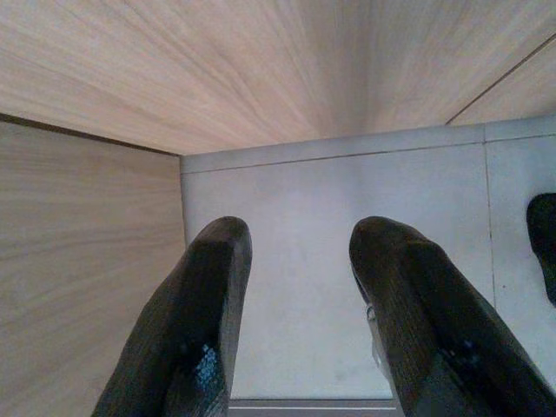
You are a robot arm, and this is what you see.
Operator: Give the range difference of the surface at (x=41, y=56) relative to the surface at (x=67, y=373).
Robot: About -18.2 cm
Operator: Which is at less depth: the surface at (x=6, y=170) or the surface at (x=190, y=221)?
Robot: The surface at (x=6, y=170)
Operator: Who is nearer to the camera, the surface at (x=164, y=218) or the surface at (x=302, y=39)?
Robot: The surface at (x=302, y=39)
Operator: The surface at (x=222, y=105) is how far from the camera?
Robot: About 39.4 cm
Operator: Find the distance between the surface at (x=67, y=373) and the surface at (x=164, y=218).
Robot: About 30.5 cm
